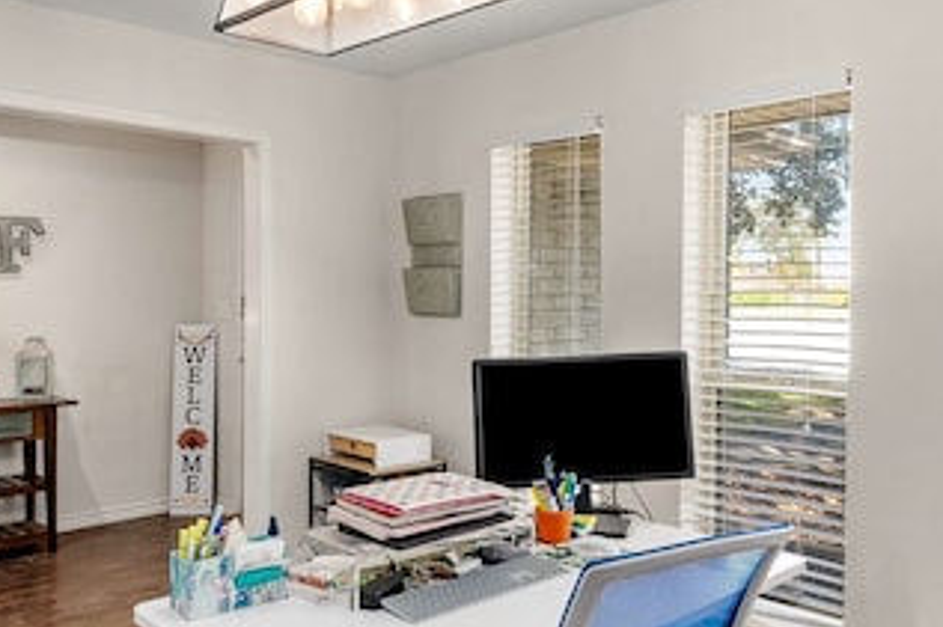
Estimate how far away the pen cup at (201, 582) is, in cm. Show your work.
Opposite edges: (201, 558), (201, 618)
True size ≈ 12.5 cm
Size in pixels = 618 - 558 = 60 px
Focal length ≈ 910 px
Distance = focal length * true size / size in pixels = 910 * 12.5 / 60 = 189.6 cm
